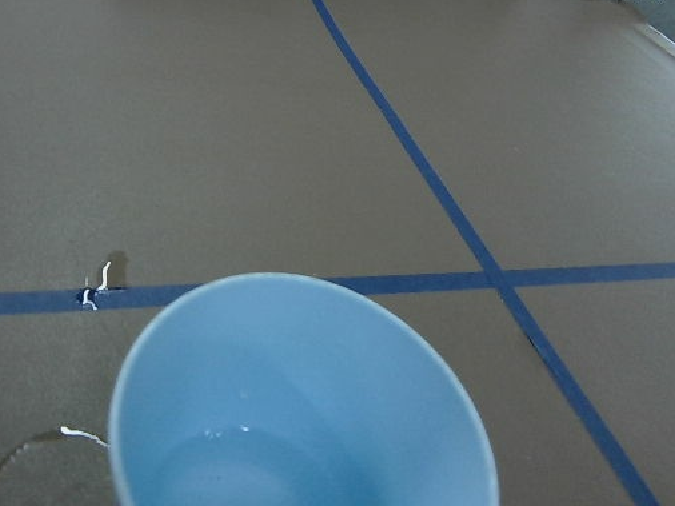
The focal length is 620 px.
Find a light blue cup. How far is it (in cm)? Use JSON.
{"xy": [274, 389], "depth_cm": 17.1}
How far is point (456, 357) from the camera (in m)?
0.251
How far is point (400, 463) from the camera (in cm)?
14.9
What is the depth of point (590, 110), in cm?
45.7
